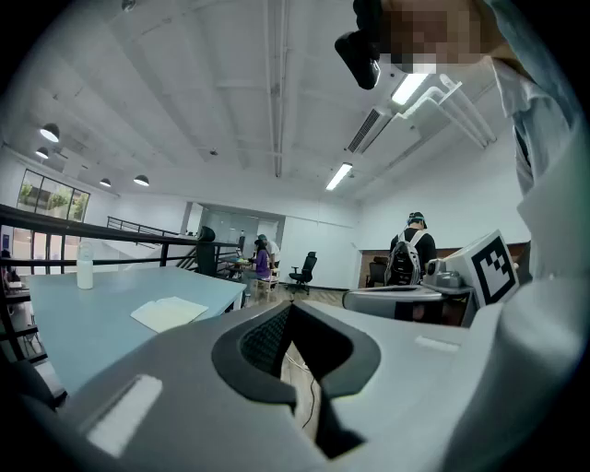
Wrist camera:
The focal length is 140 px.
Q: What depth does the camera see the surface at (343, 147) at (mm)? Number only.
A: 2684
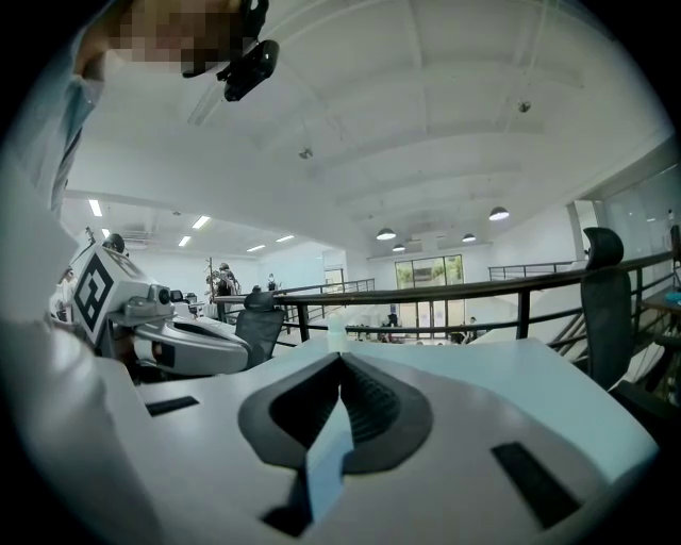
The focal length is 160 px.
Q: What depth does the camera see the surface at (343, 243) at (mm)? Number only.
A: 5059
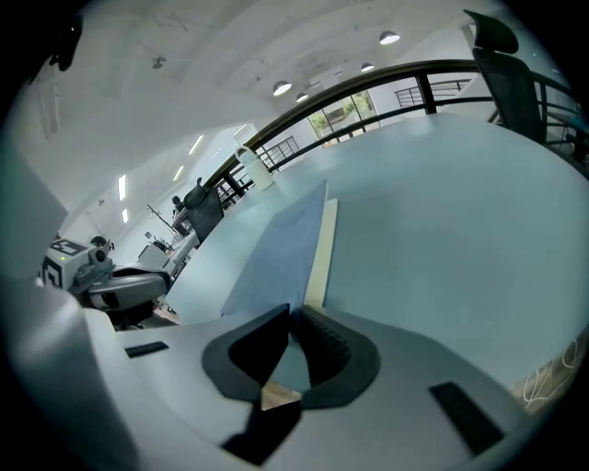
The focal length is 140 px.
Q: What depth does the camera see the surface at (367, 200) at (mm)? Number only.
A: 187
